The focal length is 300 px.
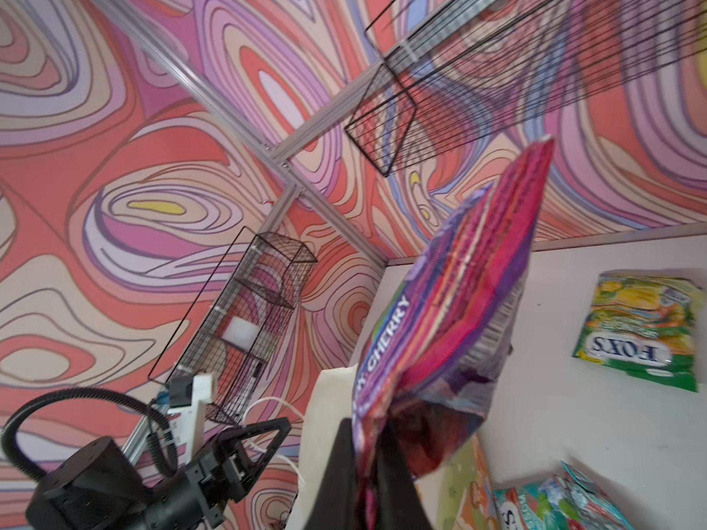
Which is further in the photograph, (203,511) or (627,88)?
(627,88)

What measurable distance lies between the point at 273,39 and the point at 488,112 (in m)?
0.41

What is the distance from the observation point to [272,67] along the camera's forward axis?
1.965 feet

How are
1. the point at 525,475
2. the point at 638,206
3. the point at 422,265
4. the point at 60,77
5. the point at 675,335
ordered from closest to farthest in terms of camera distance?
the point at 422,265 < the point at 675,335 < the point at 525,475 < the point at 638,206 < the point at 60,77

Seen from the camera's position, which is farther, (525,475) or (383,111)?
(383,111)

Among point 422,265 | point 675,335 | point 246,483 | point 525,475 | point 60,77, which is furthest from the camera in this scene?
point 60,77

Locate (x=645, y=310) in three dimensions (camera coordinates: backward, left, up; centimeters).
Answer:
(-39.9, -40.5, -5.9)

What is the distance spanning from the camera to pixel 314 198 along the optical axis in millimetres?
862

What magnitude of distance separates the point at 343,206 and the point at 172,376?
56.9cm

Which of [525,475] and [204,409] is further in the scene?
[525,475]

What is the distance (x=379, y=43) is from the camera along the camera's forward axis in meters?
0.47

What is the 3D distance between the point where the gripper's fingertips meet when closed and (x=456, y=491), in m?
0.35

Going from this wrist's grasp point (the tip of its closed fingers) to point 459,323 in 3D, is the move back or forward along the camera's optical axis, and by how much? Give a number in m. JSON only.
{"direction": "back", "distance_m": 0.025}

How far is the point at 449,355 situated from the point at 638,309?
0.51 metres

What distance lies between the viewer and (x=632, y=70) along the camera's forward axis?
0.36 meters

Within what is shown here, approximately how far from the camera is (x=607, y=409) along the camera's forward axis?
15.95 inches

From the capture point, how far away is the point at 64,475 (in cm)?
28.9

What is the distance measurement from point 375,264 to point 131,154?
68.5 centimetres

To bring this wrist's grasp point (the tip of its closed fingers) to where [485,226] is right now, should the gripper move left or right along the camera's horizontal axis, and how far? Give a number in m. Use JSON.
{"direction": "right", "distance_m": 0.031}

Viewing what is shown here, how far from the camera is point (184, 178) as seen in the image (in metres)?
0.68

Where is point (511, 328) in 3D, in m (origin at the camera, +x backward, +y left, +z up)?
(-0.081, -0.044, -0.016)

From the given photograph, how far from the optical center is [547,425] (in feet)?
1.45

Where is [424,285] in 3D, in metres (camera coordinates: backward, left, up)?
(-0.075, -0.018, -0.005)

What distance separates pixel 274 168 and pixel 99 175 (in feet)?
1.18

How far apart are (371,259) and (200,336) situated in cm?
54.5

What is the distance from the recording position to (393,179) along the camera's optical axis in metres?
0.71

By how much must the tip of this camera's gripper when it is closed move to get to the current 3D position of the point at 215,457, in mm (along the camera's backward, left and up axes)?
(-226, 148, -142)
